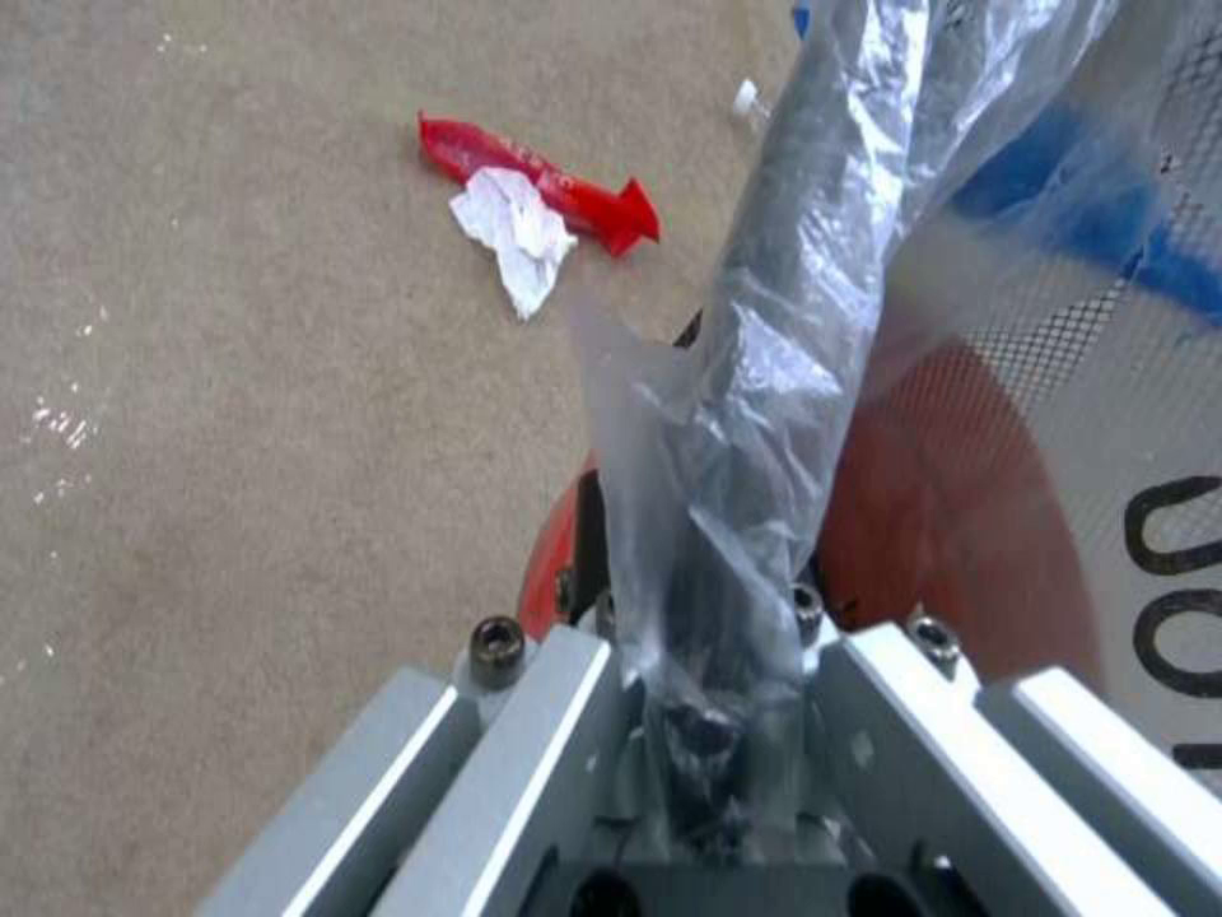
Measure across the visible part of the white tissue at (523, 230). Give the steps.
True size ≈ 6.4 cm
Edges: (494, 250), (554, 211)
Size in pixels = sqrt((554 - 494)^2 + (250 - 211)^2) = 72 px
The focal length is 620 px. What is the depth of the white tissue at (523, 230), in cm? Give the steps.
Distance = focal length * true size / size in pixels = 620 * 6.4 / 72 = 55.1 cm
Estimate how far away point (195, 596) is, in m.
0.362
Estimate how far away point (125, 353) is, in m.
0.392
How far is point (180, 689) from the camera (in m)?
0.343
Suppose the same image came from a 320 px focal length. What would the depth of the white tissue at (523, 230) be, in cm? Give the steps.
Distance = focal length * true size / size in pixels = 320 * 6.4 / 72 = 28.4 cm
